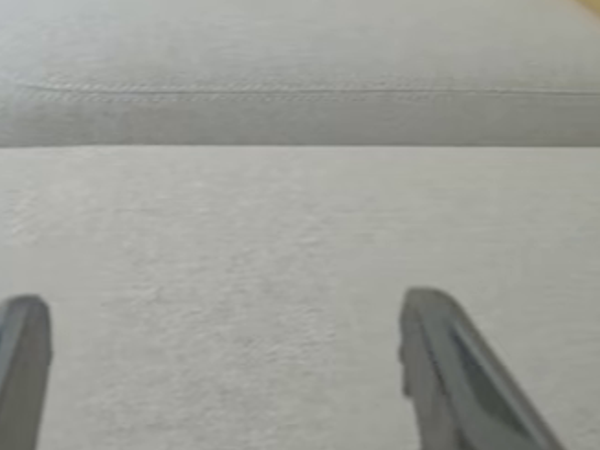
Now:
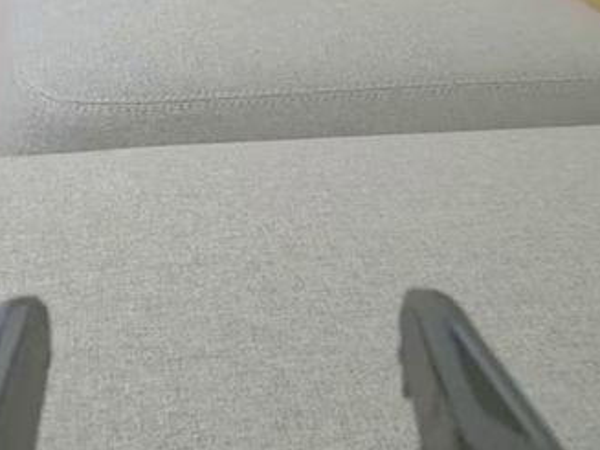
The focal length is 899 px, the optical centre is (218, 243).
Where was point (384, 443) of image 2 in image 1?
out of view
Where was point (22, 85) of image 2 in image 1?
out of view
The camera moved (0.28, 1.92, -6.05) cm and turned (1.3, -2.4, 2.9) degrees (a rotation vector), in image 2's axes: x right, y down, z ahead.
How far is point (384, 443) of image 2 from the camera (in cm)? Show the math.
In image 1: out of view, so can't triangulate
Depth by eye ≈ 29.8 cm
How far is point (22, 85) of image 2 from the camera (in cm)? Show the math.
In image 1: out of view, so can't triangulate
Depth by eye ≈ 69.6 cm
